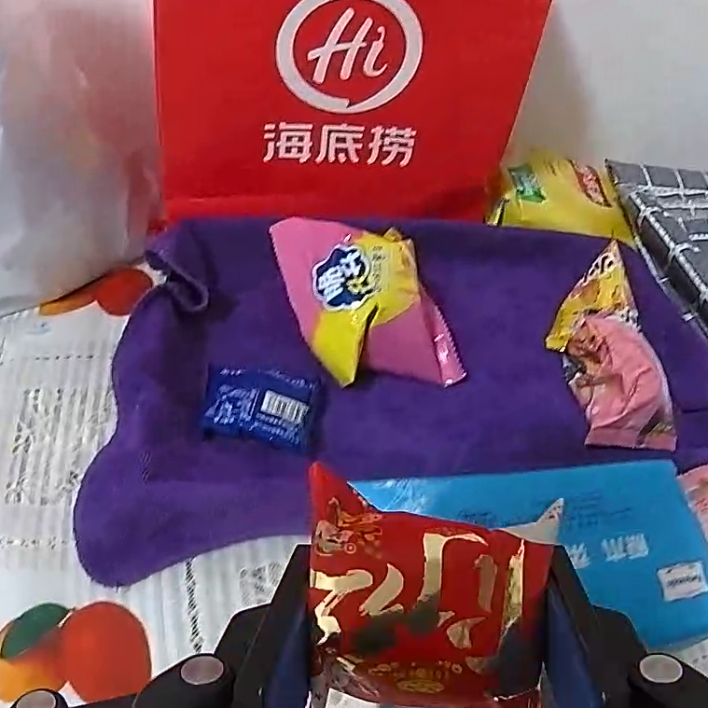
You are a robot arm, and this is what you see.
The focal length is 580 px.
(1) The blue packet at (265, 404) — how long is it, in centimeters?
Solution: About 6 cm, I think.
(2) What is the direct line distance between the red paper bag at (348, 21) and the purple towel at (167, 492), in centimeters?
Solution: The distance is about 26 cm.
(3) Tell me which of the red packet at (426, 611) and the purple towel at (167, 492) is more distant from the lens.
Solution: The more distant is the purple towel.
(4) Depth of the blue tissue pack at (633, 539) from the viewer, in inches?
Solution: It's roughly 9 in from the lens.
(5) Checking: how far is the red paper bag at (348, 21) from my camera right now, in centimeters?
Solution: Roughly 26 cm.
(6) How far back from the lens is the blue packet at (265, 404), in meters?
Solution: Roughly 0.28 m from the viewpoint.
